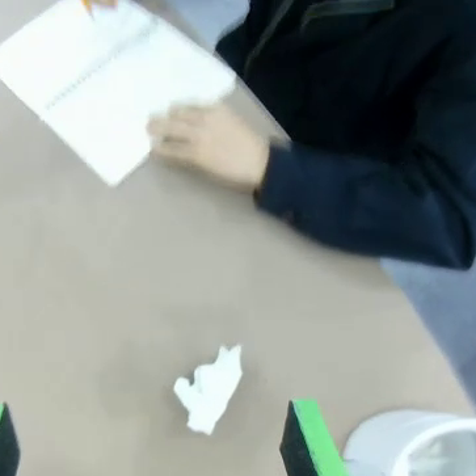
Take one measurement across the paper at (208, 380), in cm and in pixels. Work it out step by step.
Physical size ≈ 8.2 cm
Edges: (188, 415), (228, 349)
Size in the image = √((228 − 188)² + (415 − 349)²) = 77 px
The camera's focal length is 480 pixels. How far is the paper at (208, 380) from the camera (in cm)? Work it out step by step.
Depth = focal length × physical size / size in the image = 480 × 8.2 / 77 = 51.1 cm
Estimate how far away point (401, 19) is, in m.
0.435
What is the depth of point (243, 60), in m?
0.716
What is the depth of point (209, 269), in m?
0.524
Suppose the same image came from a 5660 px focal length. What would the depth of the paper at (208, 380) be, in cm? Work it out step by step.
Depth = focal length × physical size / size in the image = 5660 × 8.2 / 77 = 602.8 cm
